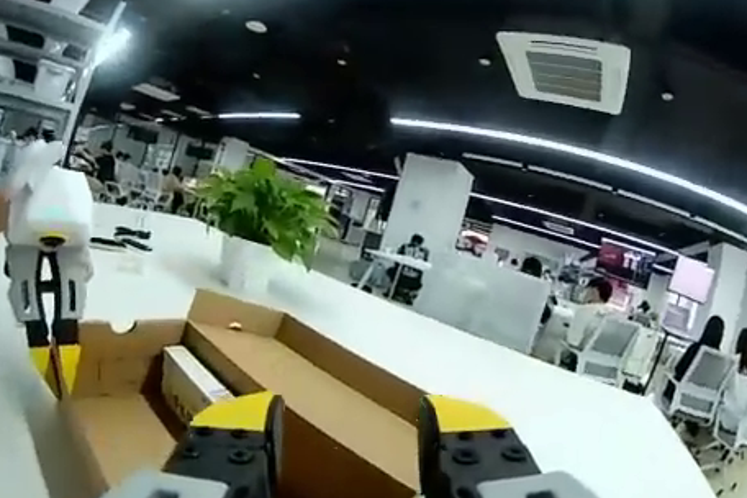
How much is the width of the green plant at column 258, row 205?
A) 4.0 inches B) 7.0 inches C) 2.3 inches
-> B
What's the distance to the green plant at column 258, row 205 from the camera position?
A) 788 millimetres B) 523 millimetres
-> A
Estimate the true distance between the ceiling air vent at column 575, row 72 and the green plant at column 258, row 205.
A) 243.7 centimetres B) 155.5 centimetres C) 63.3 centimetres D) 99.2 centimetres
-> A
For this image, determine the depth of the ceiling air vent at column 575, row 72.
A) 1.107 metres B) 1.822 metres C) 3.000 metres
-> B
